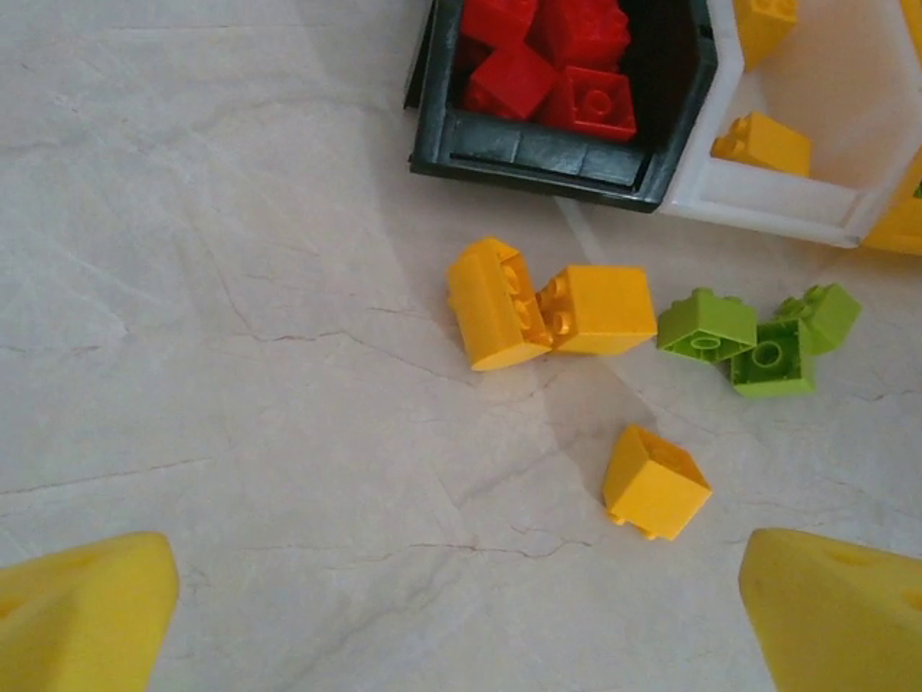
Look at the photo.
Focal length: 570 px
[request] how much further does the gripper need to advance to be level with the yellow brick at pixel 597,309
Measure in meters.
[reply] About 0.152m.
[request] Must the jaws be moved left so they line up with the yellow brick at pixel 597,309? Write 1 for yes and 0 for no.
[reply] 0
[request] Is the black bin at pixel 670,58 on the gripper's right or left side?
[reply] Going by the photo, right.
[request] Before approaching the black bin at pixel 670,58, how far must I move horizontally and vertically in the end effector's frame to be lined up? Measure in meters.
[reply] You'd move 0.097m right and 0.079m up.
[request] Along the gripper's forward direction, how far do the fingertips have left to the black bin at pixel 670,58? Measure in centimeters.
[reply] The black bin at pixel 670,58 is 21.4cm ahead.
